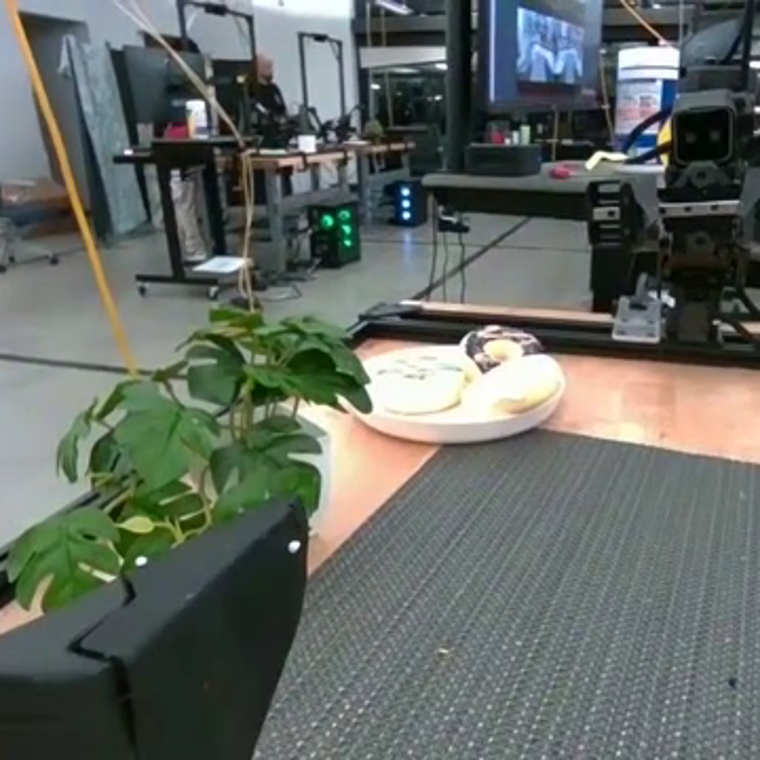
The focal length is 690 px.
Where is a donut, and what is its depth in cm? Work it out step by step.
Location: (497, 345)
Opposite edges: (468, 354), (528, 335)
Span in pixels = √((528 - 468)² + (354 - 335)²) = 63 px
True span ≈ 6.0 cm
Depth = focal length · true span / span in pixels = 690 · 6.0 / 63 = 65.7 cm
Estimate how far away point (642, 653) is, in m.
0.328
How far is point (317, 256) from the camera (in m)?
4.916
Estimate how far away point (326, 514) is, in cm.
44.4
